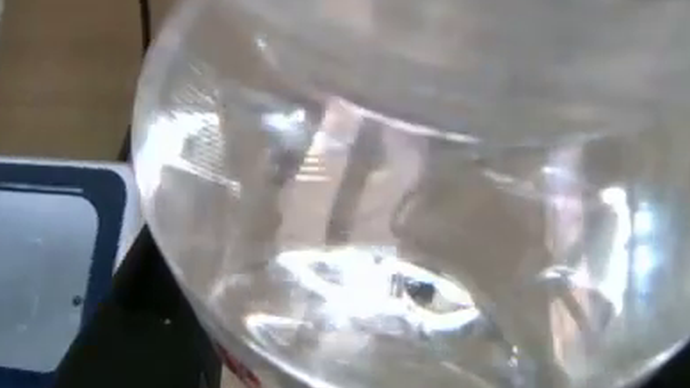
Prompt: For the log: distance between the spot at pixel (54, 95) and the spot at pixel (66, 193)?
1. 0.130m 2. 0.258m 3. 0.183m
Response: 1

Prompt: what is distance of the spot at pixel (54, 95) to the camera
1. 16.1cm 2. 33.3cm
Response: 2

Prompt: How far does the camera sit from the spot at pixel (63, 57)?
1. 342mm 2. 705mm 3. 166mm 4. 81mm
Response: 1

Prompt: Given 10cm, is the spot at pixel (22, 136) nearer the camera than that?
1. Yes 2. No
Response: 2

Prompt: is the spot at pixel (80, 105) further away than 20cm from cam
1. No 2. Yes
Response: 2

